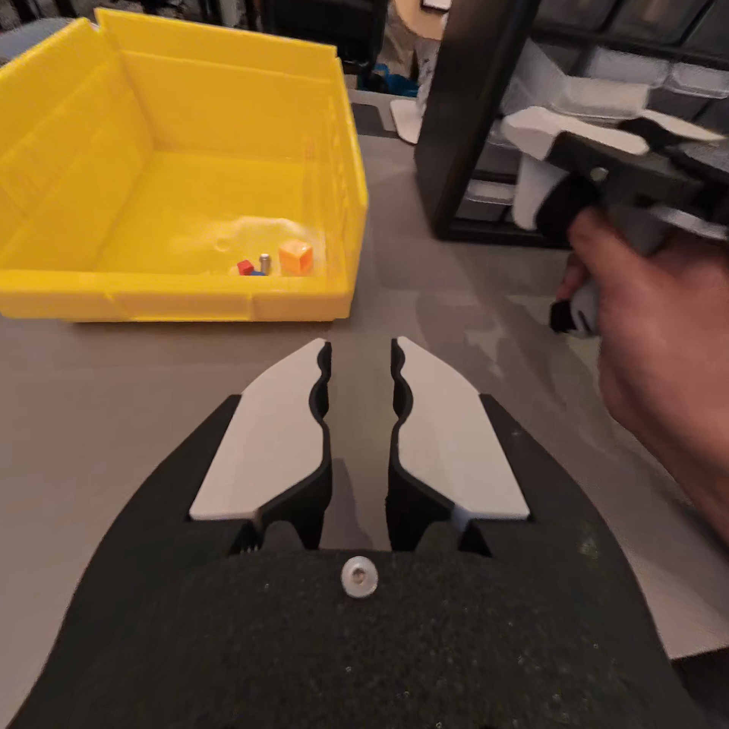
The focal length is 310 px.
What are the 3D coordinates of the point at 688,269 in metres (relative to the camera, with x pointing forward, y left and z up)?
(0.151, -0.160, 0.047)

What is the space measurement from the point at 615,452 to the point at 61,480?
342 millimetres

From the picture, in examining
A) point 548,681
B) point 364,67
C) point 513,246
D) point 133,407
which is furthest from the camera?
point 364,67

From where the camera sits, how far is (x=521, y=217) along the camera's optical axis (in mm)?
207

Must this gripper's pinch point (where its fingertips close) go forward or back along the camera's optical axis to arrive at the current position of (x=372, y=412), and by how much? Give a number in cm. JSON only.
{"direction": "forward", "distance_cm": 6.5}

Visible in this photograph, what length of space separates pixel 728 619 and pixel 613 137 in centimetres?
26.6

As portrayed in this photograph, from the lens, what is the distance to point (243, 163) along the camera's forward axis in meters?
0.356

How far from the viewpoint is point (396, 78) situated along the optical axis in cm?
188.2

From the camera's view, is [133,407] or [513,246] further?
[513,246]

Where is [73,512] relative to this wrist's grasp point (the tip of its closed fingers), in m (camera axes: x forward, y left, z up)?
(0.013, 0.148, -0.085)

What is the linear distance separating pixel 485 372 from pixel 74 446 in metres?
0.271

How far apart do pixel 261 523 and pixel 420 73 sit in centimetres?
63.2

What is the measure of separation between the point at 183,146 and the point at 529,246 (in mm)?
408

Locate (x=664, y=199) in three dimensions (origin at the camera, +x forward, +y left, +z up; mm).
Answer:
(135, -133, 73)

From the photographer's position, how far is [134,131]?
0.305m

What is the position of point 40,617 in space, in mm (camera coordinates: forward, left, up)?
(134, 142, -111)

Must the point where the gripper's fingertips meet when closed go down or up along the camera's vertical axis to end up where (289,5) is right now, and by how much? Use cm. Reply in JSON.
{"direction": "up", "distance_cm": 148.6}

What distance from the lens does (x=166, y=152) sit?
13.59 inches

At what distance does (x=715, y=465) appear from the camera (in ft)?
0.491

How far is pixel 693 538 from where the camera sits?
0.619 feet

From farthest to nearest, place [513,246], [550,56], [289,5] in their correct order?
[289,5] > [513,246] > [550,56]

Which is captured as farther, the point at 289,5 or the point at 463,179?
the point at 289,5

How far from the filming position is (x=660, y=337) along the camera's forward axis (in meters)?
0.152

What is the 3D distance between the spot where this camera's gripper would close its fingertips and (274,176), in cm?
30.8

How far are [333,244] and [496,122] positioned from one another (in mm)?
161

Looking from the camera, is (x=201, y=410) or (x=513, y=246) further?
(x=513, y=246)

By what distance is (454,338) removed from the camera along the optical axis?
25.4cm
